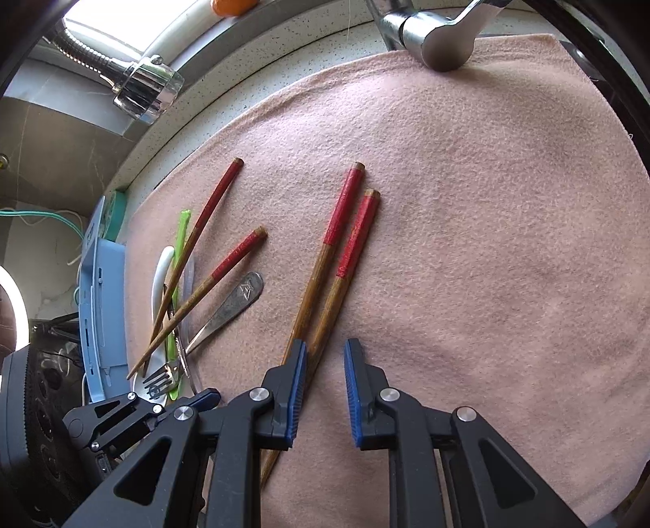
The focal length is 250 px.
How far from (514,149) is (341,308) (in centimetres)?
12.4

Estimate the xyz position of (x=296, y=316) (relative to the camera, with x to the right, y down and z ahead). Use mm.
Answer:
(-16, 18, 134)

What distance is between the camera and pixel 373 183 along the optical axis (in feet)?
0.397

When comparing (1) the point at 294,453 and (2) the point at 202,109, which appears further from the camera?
(2) the point at 202,109

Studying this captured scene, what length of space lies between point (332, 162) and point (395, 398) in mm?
123

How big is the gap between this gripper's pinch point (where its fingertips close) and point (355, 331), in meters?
0.021

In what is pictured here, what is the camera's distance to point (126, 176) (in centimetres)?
36.6

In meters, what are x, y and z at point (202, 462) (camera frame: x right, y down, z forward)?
(-0.039, 0.057, 0.057)

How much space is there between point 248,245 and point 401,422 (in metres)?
0.125

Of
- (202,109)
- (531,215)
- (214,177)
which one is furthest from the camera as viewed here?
(202,109)

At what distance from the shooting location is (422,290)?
0.107 meters

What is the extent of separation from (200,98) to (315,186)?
1.032ft

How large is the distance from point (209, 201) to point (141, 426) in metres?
0.168

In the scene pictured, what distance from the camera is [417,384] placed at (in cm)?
10.3

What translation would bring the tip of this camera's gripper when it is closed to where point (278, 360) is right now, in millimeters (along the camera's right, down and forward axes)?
(-29, 8, 9)

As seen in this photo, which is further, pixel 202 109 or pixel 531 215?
pixel 202 109

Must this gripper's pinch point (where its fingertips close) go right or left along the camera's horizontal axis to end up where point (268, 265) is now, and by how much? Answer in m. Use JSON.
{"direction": "left", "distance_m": 0.035}

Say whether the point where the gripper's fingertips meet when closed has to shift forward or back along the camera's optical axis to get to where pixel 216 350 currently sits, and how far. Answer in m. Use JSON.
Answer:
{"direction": "forward", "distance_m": 0.034}

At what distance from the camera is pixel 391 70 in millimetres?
121

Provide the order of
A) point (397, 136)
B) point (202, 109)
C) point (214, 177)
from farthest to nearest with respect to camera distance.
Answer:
point (202, 109) > point (214, 177) > point (397, 136)

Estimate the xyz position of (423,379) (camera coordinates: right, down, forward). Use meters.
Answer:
(0.044, 0.044, 0.102)

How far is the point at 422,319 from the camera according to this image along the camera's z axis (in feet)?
0.344

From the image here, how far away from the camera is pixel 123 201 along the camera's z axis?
38.2 cm

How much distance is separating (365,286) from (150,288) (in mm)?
225

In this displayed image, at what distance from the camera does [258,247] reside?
0.494 feet

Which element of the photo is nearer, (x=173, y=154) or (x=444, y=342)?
(x=444, y=342)

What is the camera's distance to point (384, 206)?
0.385ft
